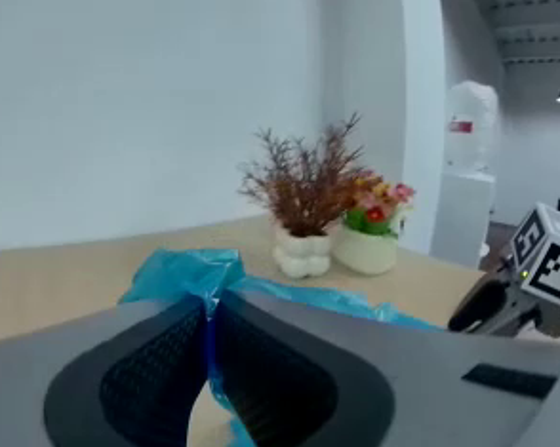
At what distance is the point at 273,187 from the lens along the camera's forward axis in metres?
0.49

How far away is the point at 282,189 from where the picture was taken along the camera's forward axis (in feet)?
1.60

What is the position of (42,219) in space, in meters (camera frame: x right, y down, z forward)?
(-0.489, 0.018, 0.485)

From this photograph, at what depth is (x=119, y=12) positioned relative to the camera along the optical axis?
18.19 inches

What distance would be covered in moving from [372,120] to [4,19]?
1151 millimetres

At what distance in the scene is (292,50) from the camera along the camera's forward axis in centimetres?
84.6

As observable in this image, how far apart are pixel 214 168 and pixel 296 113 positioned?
365mm

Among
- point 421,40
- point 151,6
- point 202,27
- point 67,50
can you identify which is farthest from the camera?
point 421,40

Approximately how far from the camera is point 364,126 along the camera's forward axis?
1060 millimetres

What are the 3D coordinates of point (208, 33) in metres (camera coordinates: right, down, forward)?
(-0.173, -0.500, 0.632)

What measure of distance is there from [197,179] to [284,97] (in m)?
0.40

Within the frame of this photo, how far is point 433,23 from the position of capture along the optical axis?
1.03 meters

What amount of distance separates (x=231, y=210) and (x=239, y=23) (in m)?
0.55

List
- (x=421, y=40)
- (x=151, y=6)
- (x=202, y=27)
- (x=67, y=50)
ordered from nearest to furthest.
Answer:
(x=67, y=50), (x=151, y=6), (x=202, y=27), (x=421, y=40)

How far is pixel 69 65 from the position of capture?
432 millimetres

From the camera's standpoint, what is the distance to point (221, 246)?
66.0 centimetres

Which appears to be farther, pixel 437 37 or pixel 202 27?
pixel 437 37

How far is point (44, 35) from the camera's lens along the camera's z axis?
0.37m

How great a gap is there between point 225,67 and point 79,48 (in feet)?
1.29

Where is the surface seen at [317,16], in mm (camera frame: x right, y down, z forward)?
(170, -736, 885)

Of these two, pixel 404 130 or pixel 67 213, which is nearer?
pixel 67 213

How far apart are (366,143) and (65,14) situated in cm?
104.4

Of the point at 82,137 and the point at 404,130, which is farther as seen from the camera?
the point at 404,130
